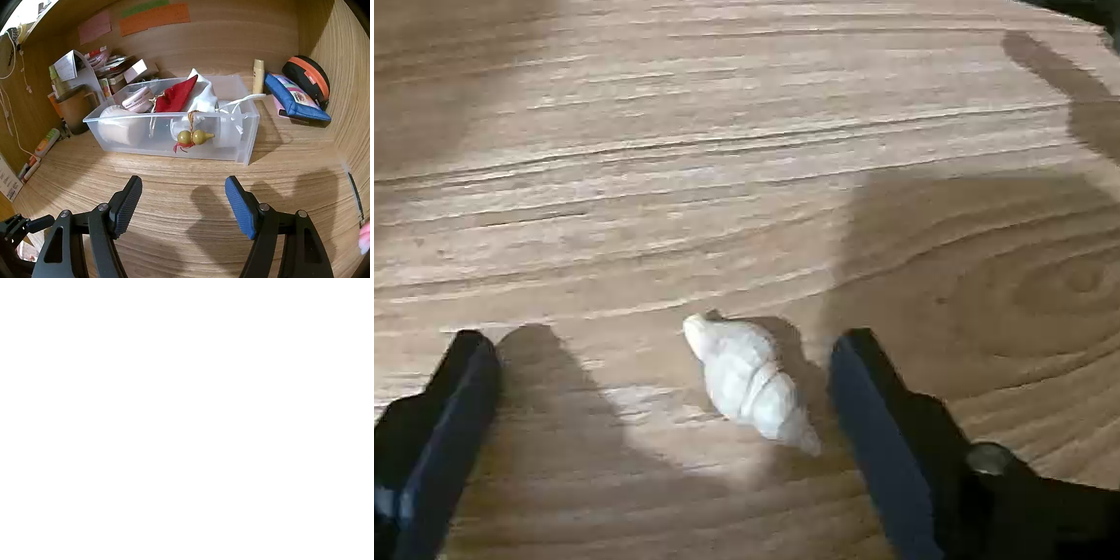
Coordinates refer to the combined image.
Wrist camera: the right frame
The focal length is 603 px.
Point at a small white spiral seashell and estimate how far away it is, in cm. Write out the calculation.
Position in the image: (750, 379)
Edges: (712, 404), (784, 371)
Apparent size = √((784 - 712)² + (404 - 371)²) = 79 px
Actual size ≈ 1.6 cm
Distance = focal length · actual size / apparent size = 603 · 1.6 / 79 = 12.2 cm
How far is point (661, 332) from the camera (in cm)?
13.1
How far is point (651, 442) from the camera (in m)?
0.115
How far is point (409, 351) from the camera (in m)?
0.125
